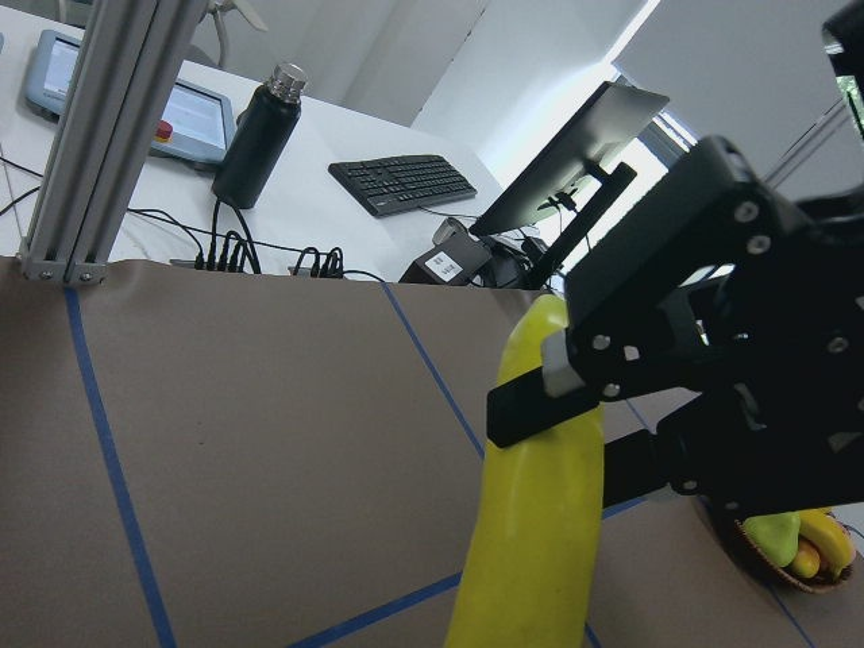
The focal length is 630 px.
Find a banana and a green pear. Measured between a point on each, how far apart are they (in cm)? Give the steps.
Banana: pixel (820, 527), depth ≈ 90.5 cm
Green pear: pixel (772, 533), depth ≈ 88.1 cm
Difference across the image ≈ 8.2 cm
Depth difference = 90.5 − 88.1 = 2.4 cm
Distance = √(difference across the image² + depth difference²) = √(8.2² + 2.4²) = 8.5 cm
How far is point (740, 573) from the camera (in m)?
0.874
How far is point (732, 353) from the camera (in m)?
0.188
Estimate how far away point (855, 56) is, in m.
0.189
